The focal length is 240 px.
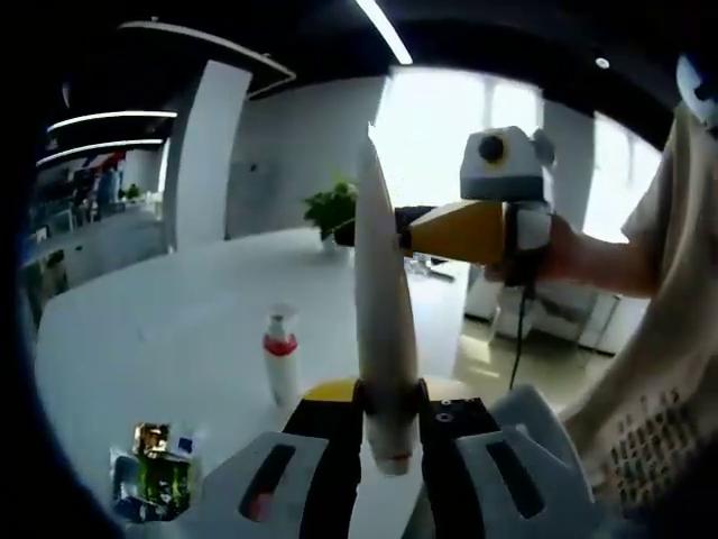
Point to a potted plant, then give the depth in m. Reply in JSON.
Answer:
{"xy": [333, 213], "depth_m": 0.975}

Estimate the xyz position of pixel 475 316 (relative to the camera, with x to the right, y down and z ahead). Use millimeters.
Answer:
(945, 397, 2253)

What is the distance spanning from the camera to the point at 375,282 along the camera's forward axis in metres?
0.10

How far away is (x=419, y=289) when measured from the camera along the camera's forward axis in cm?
85.0

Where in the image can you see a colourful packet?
(152, 483)

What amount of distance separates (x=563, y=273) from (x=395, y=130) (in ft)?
7.81

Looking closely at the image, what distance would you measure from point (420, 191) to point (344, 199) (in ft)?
4.61

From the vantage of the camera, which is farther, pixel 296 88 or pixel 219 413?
pixel 296 88

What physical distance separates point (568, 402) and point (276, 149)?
3912 millimetres

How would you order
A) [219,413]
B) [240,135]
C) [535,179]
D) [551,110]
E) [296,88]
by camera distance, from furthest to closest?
[240,135] > [296,88] > [551,110] > [219,413] > [535,179]

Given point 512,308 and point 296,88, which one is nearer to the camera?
point 512,308

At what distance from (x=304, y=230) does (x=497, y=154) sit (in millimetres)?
1462

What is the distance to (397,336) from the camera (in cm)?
9.7

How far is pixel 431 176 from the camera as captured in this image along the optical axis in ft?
6.92

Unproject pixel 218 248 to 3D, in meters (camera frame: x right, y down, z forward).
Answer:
(-0.746, -0.128, 0.897)

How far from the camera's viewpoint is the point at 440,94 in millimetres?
1805

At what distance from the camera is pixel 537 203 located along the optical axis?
0.14 m

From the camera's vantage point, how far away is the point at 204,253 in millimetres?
819

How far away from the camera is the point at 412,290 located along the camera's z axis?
831 mm
